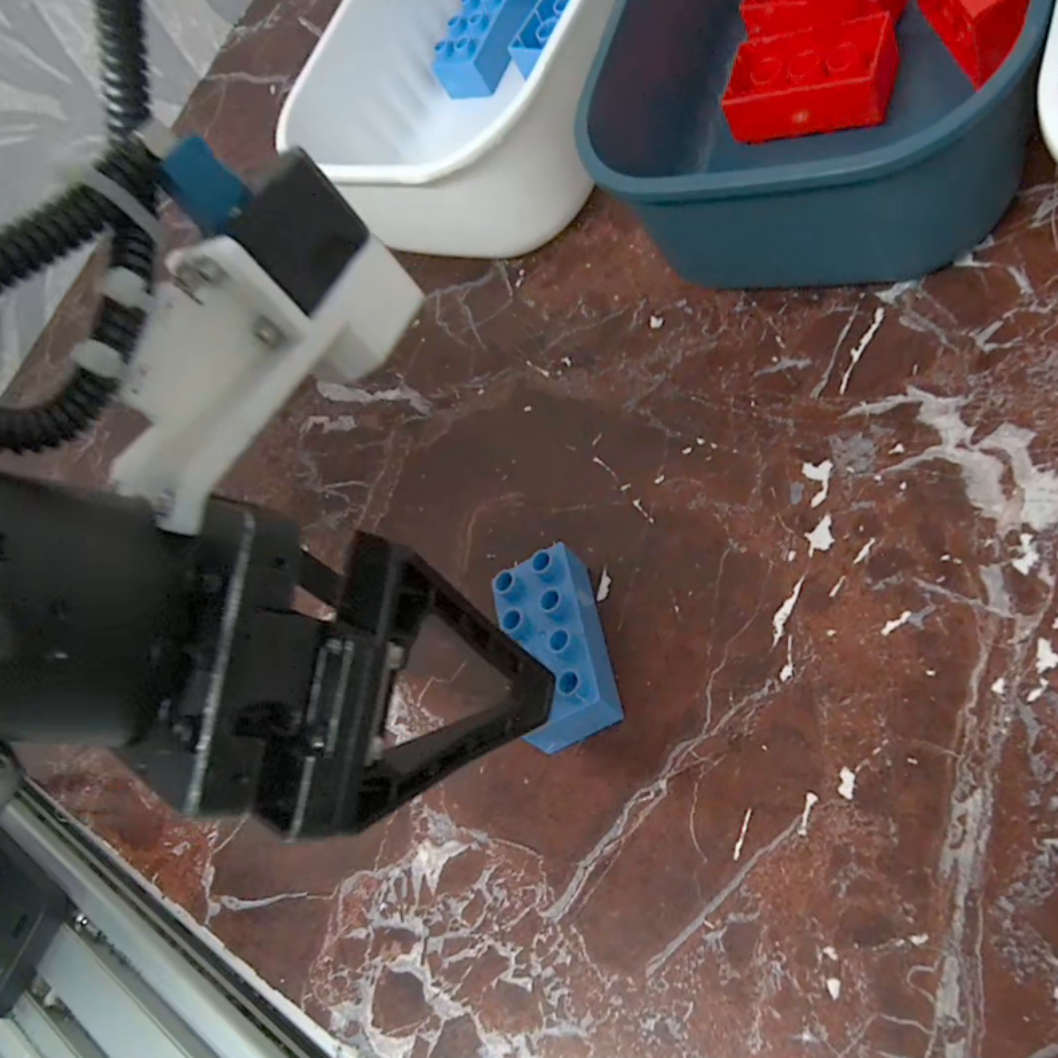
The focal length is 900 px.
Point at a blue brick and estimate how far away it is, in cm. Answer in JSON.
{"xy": [545, 592], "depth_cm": 32.2}
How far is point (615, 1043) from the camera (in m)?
0.28
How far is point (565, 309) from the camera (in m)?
0.41
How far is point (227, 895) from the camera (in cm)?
36.5
